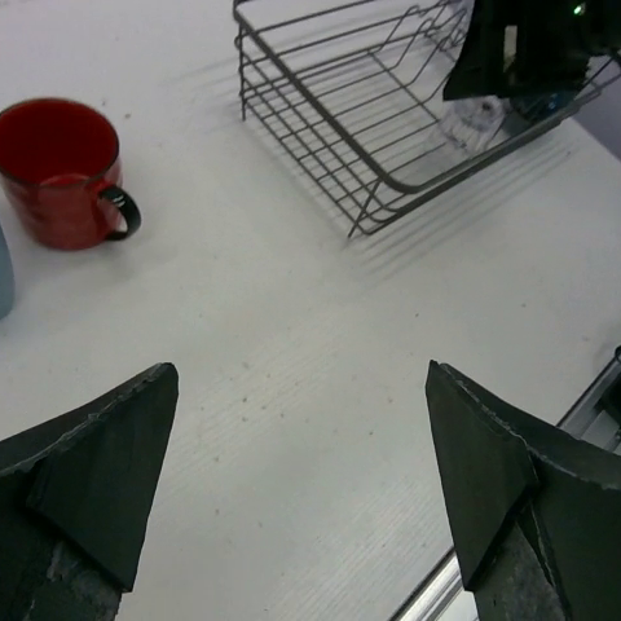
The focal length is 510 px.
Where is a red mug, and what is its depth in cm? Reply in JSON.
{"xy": [51, 148], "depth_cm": 40.1}
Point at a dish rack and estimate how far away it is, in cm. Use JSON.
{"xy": [344, 80], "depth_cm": 60.3}
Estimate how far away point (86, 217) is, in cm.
38.1
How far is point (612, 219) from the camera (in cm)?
62.1
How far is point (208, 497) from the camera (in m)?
0.357
